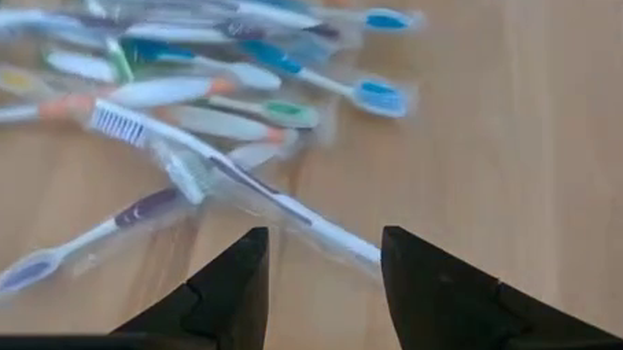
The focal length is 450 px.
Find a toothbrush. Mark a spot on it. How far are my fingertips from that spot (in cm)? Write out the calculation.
Where the fingertips would meet: at (323, 242), depth ≈ 10.9 cm
Toothbrush: at (371, 95), depth ≈ 26.2 cm
Forward = object depth - fingertip depth = 26.2 - 10.9 = 15.3 cm
Right of the fingertips ≈ 4.3 cm
Down from the fingertips ≈ -6.1 cm
Straight-line distance = √(forward² + right² + down²) = √(15.3² + 4.3² + (-6.1)²) = 17.0 cm
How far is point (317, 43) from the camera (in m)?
0.271
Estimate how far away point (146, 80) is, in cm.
26.3
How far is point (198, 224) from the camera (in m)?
0.239
